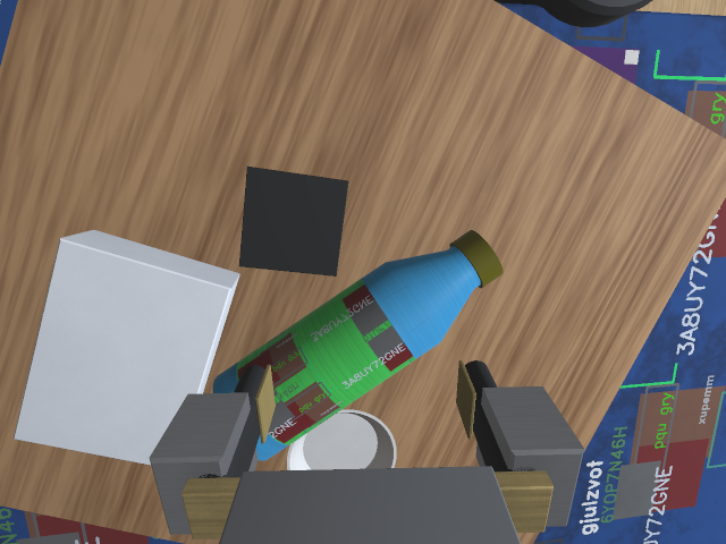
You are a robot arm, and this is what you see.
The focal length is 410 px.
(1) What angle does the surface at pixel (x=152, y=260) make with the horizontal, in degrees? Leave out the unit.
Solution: 89
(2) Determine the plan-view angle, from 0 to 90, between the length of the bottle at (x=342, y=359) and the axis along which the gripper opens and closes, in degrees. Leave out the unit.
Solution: 32
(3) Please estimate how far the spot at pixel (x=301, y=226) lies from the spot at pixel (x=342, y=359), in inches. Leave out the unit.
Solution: 2.7
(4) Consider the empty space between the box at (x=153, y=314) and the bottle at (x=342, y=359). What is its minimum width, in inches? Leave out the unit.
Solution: 0.2
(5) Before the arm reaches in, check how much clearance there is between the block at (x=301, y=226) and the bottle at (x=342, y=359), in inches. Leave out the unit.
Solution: 0.6
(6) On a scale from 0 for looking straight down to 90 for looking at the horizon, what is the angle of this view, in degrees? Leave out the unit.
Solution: 15
